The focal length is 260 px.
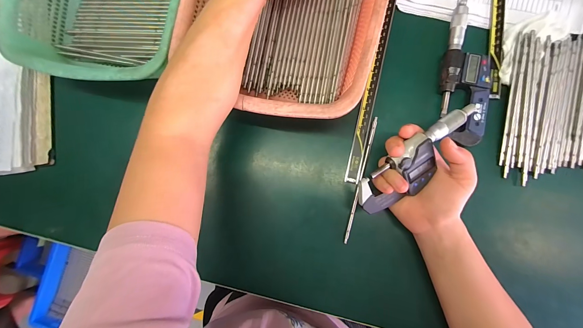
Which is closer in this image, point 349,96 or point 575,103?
point 349,96

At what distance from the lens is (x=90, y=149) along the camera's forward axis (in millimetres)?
381

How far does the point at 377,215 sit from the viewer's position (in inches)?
12.80

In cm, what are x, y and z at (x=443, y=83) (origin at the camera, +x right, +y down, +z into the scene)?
(18.8, -10.0, 32.0)

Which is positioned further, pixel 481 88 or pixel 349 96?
pixel 481 88

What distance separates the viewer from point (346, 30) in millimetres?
329

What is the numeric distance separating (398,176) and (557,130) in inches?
8.55

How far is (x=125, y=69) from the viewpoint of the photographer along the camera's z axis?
11.59 inches

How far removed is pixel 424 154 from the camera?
0.265 m

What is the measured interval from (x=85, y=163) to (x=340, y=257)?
1.270ft

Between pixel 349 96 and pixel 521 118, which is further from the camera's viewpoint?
pixel 521 118

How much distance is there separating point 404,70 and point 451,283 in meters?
0.261

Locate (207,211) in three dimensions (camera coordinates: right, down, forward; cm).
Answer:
(-11.3, 6.3, 34.7)

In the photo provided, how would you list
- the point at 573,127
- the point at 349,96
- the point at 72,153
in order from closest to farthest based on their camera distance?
1. the point at 349,96
2. the point at 573,127
3. the point at 72,153

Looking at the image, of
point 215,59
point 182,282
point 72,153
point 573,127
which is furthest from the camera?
point 72,153

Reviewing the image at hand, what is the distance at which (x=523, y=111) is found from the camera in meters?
0.309

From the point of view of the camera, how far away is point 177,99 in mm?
226

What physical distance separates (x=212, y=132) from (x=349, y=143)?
0.172 m

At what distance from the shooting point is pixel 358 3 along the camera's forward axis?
1.094ft

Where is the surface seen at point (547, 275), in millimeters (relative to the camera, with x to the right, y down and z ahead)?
(300, 131, 303)

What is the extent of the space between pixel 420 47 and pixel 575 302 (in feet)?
1.145

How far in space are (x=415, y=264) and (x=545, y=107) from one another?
243mm

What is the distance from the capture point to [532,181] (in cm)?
30.4
